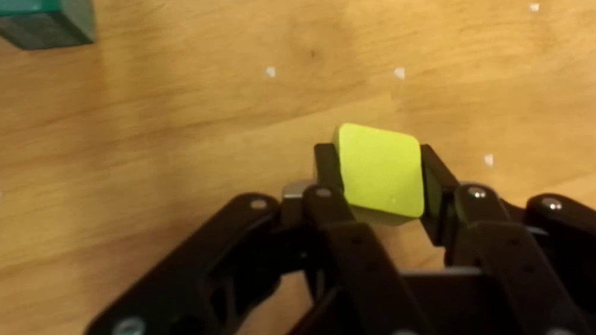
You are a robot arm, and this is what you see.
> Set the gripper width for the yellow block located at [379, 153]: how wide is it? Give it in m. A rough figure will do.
Approximately 0.03 meters.
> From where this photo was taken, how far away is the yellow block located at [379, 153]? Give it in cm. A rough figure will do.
Approximately 16 centimeters.
